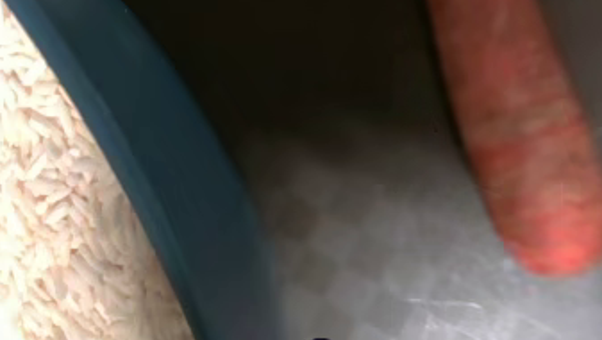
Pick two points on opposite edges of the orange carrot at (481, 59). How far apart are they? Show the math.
Real size ≈ 2.6 cm
Endpoints: (442, 73), (551, 35)
Size in pixels = √((551 − 442)² + (73 − 35)²) = 115 px
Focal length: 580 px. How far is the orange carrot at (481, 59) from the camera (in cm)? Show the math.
Distance = focal length × real size / size in pixels = 580 × 2.6 / 115 = 13.1 cm
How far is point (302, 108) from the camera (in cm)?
16.9
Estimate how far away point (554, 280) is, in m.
0.16
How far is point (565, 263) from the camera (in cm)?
13.2
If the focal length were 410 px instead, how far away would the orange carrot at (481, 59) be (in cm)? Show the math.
Distance = focal length × real size / size in pixels = 410 × 2.6 / 115 = 9.3 cm
